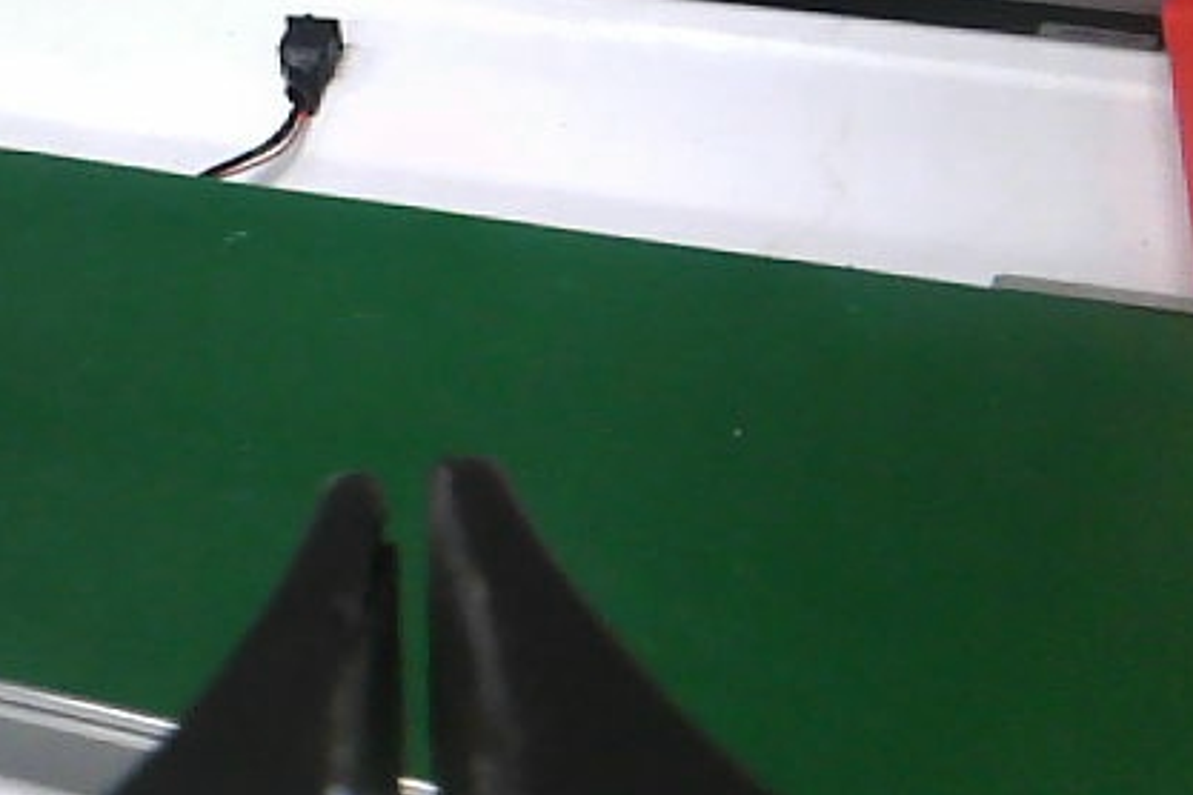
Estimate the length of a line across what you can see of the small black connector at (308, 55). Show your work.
Real size ~ 3.4 cm
Opposite edges: (294, 103), (320, 18)
Apparent size = sqrt((320 - 294)**2 + (103 - 18)**2) = 89 px
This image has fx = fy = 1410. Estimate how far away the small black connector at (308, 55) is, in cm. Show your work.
Distance from the camera = focal length * real size / apparent size = 1410 * 3.4 / 89 = 53.9 cm
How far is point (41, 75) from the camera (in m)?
0.54
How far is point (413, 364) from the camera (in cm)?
35.0
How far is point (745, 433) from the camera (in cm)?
32.9
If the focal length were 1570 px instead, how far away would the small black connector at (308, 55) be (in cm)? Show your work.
Distance from the camera = focal length * real size / apparent size = 1570 * 3.4 / 89 = 60.0 cm
